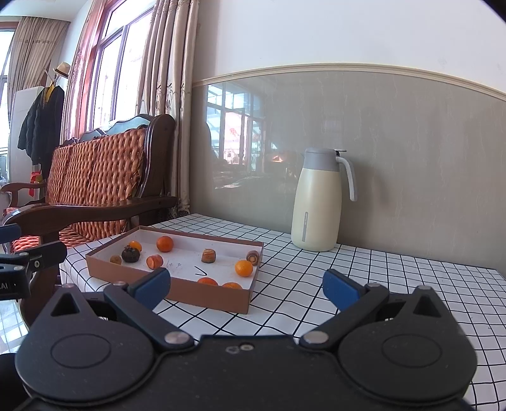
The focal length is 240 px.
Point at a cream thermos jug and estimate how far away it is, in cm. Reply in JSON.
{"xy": [316, 202], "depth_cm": 59.6}
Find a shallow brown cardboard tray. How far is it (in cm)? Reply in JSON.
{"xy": [202, 296], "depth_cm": 35.7}
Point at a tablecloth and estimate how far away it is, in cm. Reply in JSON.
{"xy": [388, 267], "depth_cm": 51.6}
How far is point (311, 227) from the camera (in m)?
0.608
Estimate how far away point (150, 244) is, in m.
0.586
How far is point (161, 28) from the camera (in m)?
0.835
